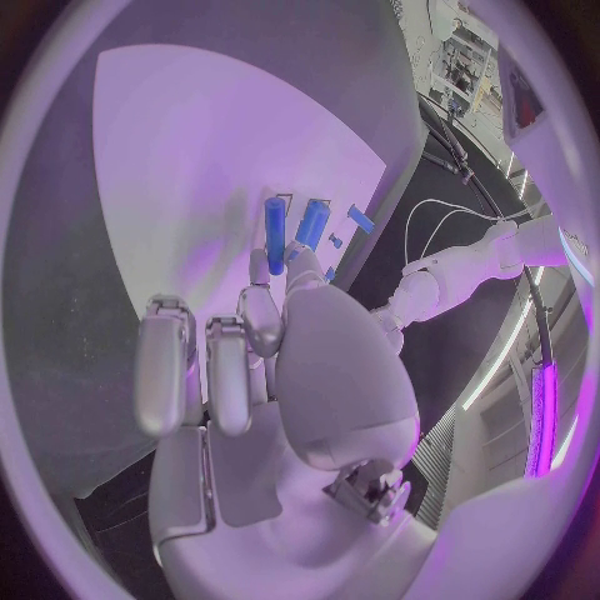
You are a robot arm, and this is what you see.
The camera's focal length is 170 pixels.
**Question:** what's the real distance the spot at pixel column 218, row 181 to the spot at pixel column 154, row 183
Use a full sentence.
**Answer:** From the spot at pixel column 218, row 181 to the spot at pixel column 154, row 183 it is 1.6 in.

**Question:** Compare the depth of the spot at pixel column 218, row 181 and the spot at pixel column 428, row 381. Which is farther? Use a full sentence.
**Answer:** Of the spot at pixel column 218, row 181 and the spot at pixel column 428, row 381, the one sitting further away is the spot at pixel column 428, row 381.

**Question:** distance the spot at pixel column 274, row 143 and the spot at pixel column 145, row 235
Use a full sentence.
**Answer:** The straight-line distance between the spot at pixel column 274, row 143 and the spot at pixel column 145, row 235 is 3.9 in.

